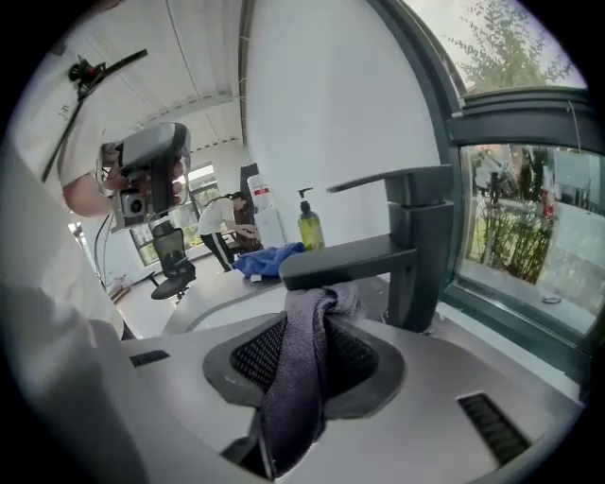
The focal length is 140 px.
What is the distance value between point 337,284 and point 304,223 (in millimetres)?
272

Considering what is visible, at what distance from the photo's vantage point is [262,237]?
1.81 meters

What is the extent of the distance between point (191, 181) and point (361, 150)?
4879 millimetres

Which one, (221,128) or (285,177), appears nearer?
(285,177)

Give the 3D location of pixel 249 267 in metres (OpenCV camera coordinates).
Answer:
(-0.145, 0.065, 0.353)

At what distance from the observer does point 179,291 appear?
119.4 centimetres

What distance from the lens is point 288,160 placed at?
0.79 meters

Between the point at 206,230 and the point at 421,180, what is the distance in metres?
1.95

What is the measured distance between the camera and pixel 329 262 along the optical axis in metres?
0.11

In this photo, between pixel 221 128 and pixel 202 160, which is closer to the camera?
pixel 221 128

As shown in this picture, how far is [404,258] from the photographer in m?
0.10

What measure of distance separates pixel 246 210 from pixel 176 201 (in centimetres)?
220.4

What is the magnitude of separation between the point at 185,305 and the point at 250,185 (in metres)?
1.64

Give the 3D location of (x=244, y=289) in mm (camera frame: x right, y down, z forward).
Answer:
(-147, 113, 321)

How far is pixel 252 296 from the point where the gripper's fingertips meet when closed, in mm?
232

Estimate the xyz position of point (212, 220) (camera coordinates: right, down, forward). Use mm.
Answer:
(-1131, -270, 1550)

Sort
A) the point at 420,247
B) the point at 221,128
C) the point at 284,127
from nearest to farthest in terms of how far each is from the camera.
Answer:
1. the point at 420,247
2. the point at 284,127
3. the point at 221,128

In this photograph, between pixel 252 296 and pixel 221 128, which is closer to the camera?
pixel 252 296

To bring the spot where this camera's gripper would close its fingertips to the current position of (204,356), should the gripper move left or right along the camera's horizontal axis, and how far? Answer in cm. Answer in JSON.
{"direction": "left", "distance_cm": 3.5}

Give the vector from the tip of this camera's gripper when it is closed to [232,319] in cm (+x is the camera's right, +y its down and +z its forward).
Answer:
(-13.9, 9.9, 14.1)

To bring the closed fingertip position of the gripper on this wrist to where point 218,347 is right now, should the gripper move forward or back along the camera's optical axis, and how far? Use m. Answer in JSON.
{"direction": "back", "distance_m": 0.055}

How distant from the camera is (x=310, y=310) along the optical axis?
95mm

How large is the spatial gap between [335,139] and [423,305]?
0.45 metres

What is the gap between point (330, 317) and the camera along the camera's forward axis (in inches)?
3.60

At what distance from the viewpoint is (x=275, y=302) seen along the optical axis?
10.77 inches

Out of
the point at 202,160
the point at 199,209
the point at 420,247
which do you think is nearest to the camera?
the point at 420,247

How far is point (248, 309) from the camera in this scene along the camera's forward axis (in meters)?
0.27
